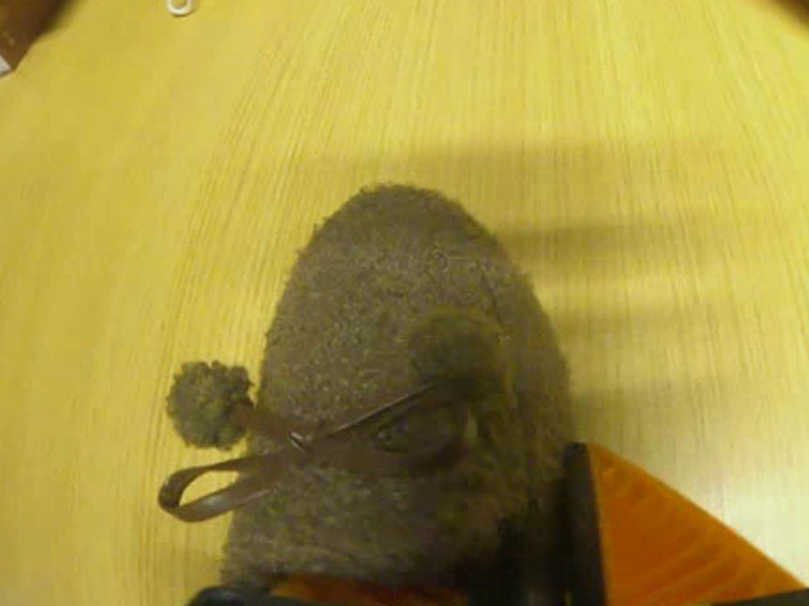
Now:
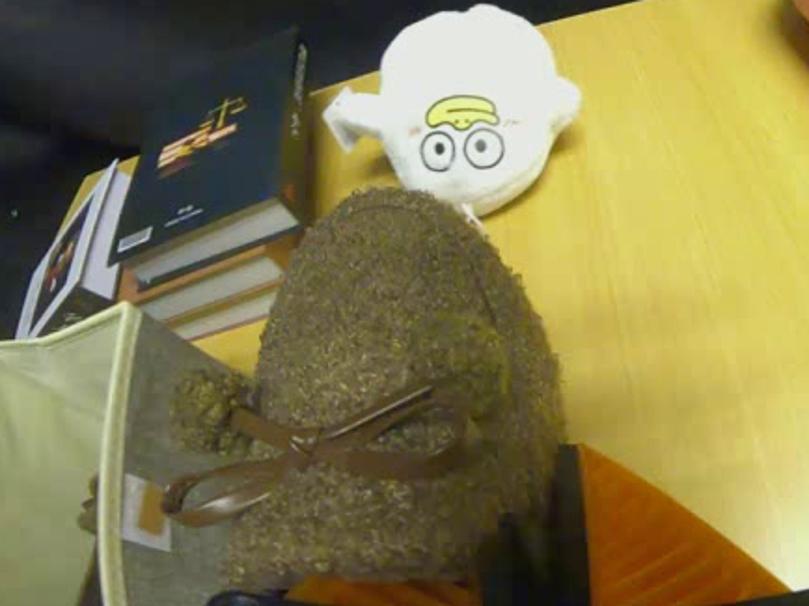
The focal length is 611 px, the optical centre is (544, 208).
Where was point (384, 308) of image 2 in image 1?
moved
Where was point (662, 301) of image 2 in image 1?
[335, 101]
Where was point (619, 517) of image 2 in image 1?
on the gripper
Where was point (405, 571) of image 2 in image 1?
on the gripper
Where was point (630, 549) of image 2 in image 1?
on the gripper
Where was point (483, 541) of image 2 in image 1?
on the gripper
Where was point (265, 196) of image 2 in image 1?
out of view
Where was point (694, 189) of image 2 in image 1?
out of view
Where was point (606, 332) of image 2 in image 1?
[251, 132]
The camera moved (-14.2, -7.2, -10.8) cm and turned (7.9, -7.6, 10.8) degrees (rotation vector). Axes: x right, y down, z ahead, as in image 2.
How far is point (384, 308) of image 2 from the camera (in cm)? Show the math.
In image 1: it moved, so can't triangulate
Depth ≈ 14.3 cm
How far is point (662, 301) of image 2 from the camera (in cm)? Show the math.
In image 1: (335, 101)
Lens distortion: too large to triangulate
Depth ≈ 38.9 cm
